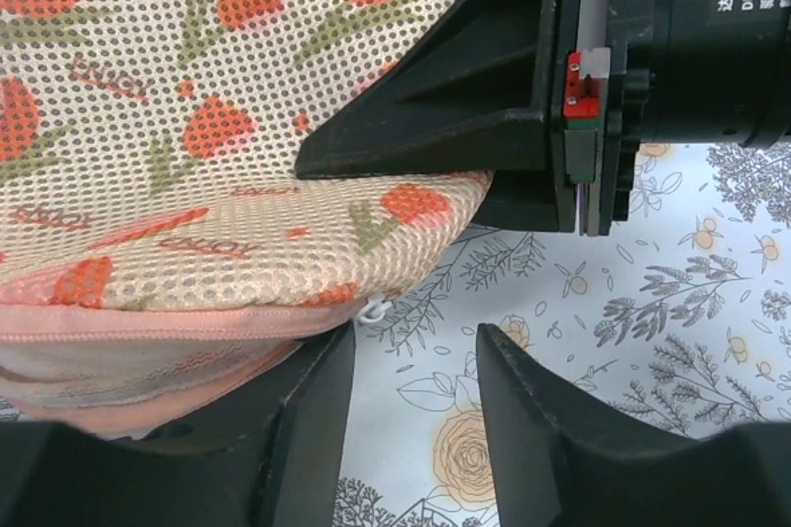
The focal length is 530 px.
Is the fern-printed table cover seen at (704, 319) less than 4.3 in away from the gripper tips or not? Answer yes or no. No.
